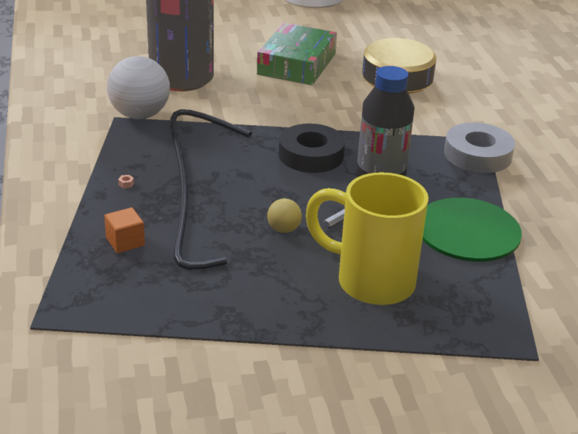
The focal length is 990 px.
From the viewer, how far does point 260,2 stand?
4.434 ft

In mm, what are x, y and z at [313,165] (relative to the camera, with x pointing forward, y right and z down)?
(987, 25, -52)

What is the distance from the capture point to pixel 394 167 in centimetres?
96.1

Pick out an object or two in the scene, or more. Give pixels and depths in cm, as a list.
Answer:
- mug (375,237): 78.9 cm
- ball (284,215): 88.4 cm

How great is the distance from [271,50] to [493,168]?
311 millimetres

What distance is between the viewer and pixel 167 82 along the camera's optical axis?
1.049 meters

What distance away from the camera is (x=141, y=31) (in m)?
1.259

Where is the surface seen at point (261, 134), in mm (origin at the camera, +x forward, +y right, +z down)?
(1052, -29, -88)

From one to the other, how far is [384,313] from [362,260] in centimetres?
5.0

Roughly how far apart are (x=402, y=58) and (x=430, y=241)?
0.319 meters

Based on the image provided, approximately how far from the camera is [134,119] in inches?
41.99

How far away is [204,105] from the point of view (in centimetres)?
110.5

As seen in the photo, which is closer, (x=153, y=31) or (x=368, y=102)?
(x=368, y=102)

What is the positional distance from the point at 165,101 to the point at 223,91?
101 mm

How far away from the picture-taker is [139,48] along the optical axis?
47.97 inches

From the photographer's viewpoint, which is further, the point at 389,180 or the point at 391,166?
the point at 391,166

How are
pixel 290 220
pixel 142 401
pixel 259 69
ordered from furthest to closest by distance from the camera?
pixel 259 69
pixel 290 220
pixel 142 401

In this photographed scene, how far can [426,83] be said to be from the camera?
3.766 feet
